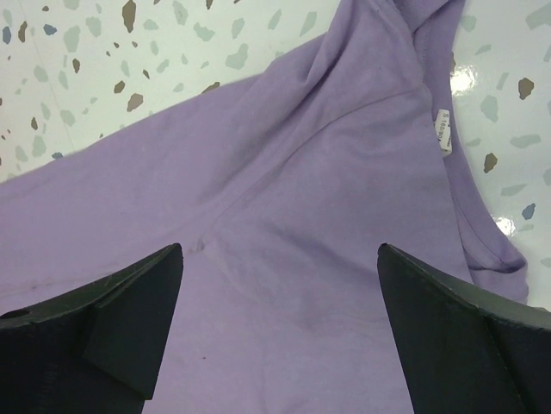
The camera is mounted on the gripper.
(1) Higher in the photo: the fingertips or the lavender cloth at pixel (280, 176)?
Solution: the lavender cloth at pixel (280, 176)
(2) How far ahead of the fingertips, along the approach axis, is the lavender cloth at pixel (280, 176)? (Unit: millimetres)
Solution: 112 millimetres
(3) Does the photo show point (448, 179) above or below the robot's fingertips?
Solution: above
